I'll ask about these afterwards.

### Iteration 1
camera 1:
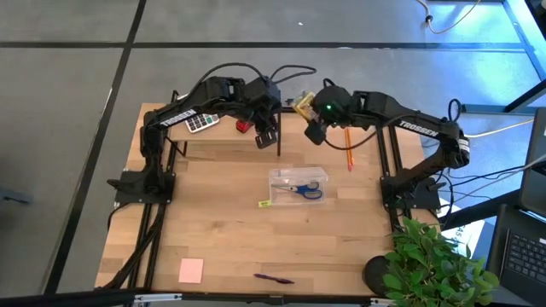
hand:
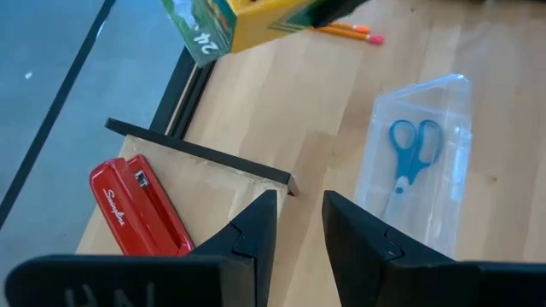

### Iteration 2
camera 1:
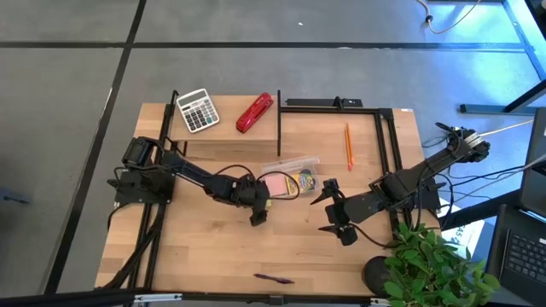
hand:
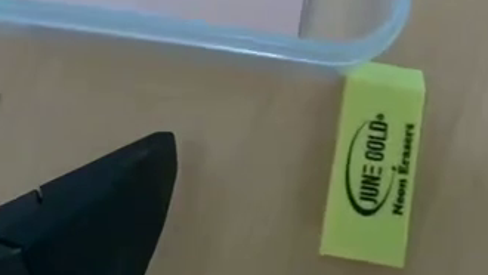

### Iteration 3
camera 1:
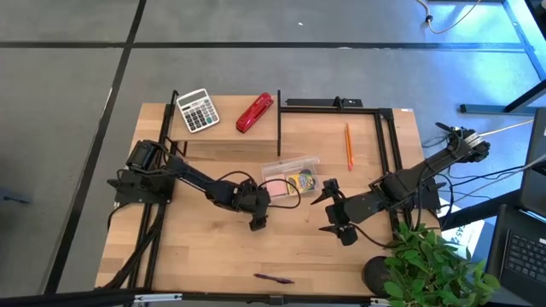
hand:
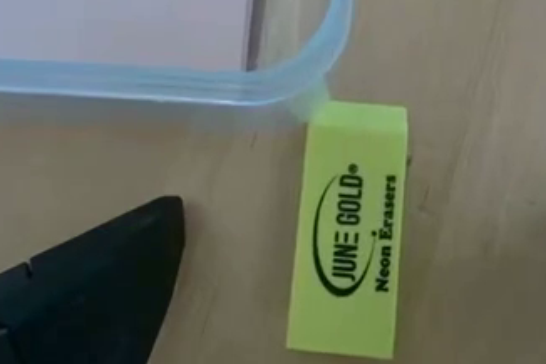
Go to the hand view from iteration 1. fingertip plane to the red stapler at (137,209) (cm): 11.2
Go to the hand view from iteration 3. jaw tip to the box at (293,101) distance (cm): 3.2
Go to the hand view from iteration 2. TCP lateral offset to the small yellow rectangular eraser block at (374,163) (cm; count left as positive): -0.7
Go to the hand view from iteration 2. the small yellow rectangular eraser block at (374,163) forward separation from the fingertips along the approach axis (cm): 0.9
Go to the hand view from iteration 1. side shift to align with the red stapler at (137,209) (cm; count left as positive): 13.1
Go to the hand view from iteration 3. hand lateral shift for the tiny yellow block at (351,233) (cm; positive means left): 0.6
